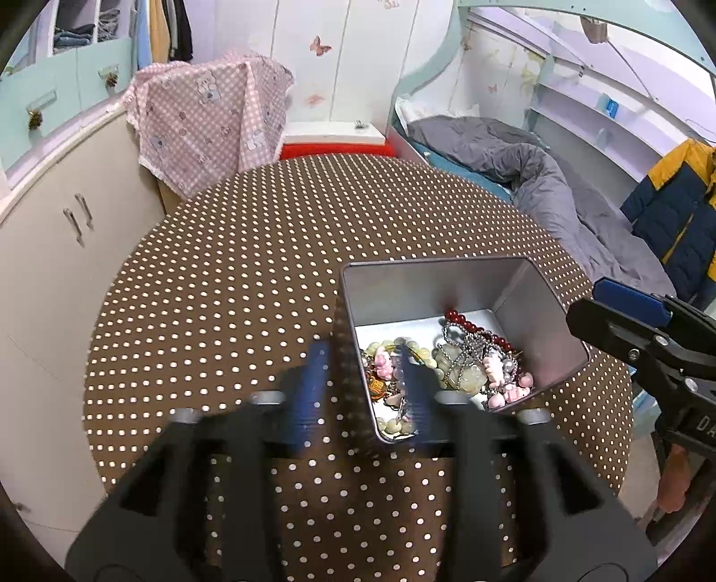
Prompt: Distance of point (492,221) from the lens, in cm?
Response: About 33.1 cm.

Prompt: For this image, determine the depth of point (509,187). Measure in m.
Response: About 1.112 m.

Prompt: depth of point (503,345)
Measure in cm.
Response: About 19.1 cm.

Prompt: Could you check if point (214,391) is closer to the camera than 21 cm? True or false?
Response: True.

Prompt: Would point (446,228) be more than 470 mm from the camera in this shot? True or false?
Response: False.

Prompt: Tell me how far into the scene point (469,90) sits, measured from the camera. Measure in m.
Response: About 1.459 m.

